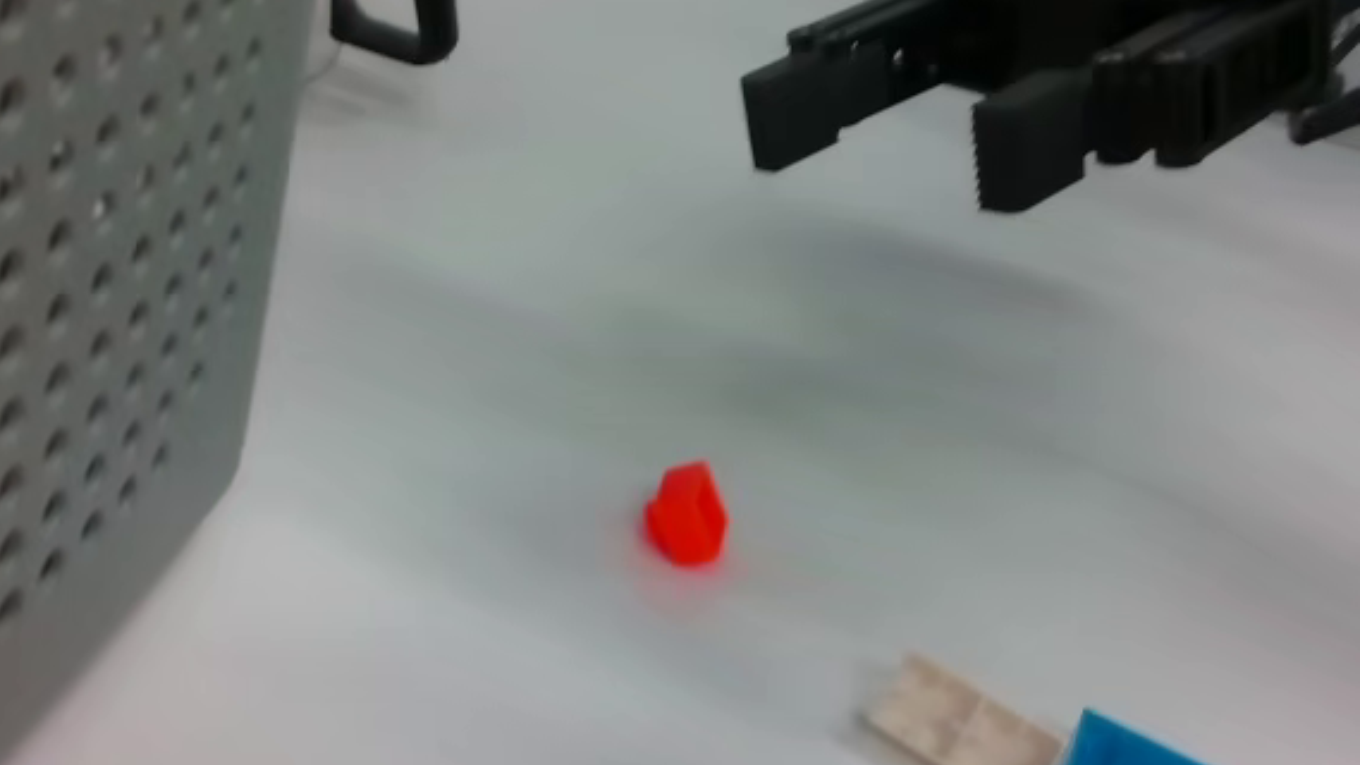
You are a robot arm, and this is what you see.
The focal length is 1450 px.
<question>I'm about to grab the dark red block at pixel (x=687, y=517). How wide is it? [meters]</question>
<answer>0.017 m</answer>
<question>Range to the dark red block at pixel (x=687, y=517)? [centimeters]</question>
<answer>Maybe 30.0 cm.</answer>
